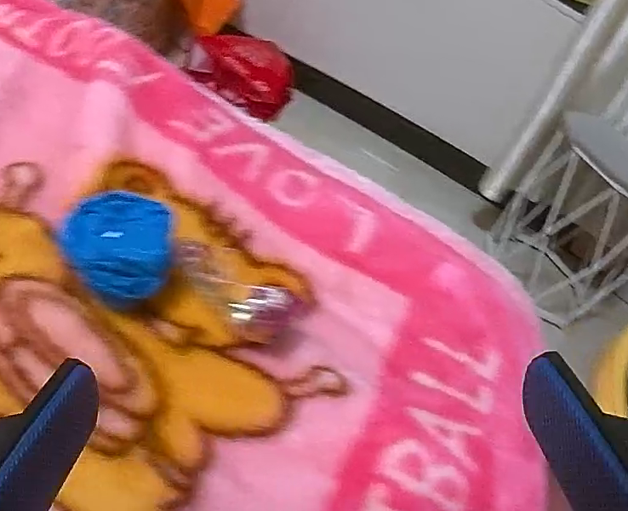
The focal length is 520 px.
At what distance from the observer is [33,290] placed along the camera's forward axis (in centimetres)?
22.2

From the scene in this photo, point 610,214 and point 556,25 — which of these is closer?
point 610,214

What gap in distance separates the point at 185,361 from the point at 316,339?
0.246 feet

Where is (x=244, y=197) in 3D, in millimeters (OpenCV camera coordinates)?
(-44, -37, 330)

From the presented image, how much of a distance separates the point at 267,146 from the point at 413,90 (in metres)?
1.226

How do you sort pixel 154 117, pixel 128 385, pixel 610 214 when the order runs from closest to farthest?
pixel 128 385
pixel 154 117
pixel 610 214

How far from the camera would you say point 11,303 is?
0.212m

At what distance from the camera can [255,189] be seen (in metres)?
0.339

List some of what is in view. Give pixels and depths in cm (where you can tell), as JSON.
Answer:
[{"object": "clear wrapper", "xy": [249, 309]}, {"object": "crumpled blue wad", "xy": [117, 252], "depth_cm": 22.4}]

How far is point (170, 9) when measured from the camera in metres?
1.326

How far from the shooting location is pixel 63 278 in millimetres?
234

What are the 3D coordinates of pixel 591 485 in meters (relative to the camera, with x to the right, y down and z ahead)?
(0.050, 0.042, 0.078)

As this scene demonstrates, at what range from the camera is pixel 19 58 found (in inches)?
13.50

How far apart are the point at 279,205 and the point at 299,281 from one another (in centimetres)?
5.8

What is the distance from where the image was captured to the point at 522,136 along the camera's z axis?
46.12 inches

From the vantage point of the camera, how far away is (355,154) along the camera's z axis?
1.487 meters

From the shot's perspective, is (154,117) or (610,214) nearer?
(154,117)

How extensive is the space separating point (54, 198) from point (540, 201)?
1220mm
